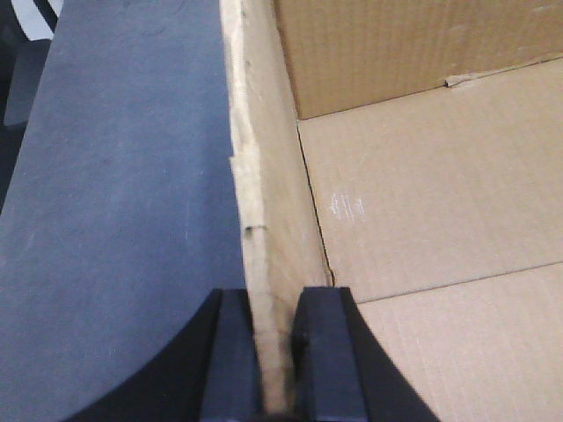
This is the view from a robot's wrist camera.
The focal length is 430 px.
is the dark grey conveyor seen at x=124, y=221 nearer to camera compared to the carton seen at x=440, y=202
no
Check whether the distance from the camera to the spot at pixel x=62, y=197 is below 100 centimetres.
yes
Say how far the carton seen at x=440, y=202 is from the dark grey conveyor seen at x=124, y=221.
355 millimetres
